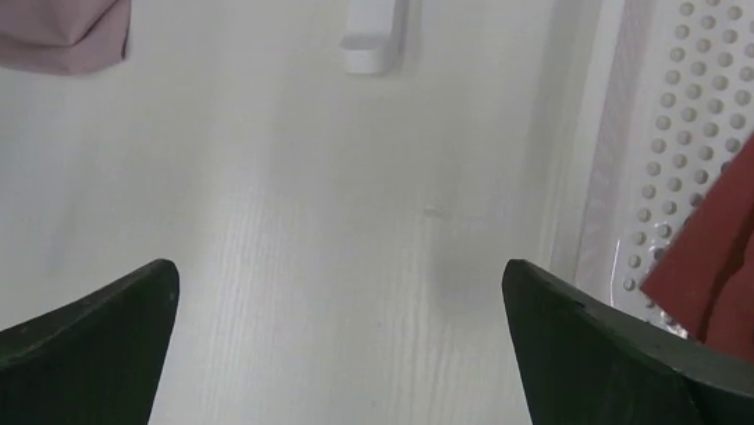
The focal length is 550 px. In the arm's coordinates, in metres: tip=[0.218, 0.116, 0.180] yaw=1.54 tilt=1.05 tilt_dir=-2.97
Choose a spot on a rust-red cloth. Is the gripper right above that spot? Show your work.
Rust-red cloth: pixel (725, 279)
Going straight down, the gripper lands at: (446, 271)
Gap right in the image ≈ 0.134 m
Gap up in the image ≈ -0.005 m
Image right, in the arm's axes = (cos(yaw), sin(yaw)) = (cos(1.54), sin(1.54)) = (0.031, 1.000)
Image up, in the arm's axes = (-sin(yaw), cos(yaw)) = (-1.000, 0.031)
Move = gap right × image right + gap up × image up = 0.134 × (0.031, 1.000) + (-0.005) × (-1.000, 0.031) = (0.009, 0.134) m
New position = tip + move = (0.218, 0.116) + (0.009, 0.134) = (0.227, 0.250) m
Distance to move = √(0.009² + 0.134²) = 0.134 m
Lined up (within 0.02 m)? 0.134 ≥ 0.02, so no
